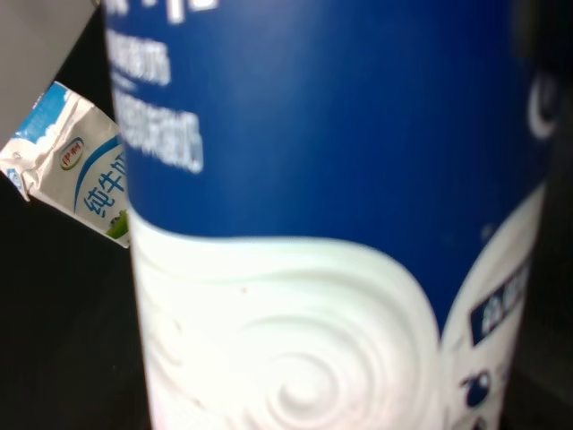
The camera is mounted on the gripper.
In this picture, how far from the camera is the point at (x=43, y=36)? 52.0 centimeters
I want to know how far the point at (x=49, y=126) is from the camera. 33.2 centimeters
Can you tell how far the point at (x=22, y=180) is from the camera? 33.8 centimeters
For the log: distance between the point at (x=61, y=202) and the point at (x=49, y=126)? 4.8 centimeters
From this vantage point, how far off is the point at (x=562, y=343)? 31.0 centimeters
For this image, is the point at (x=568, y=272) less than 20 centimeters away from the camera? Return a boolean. False
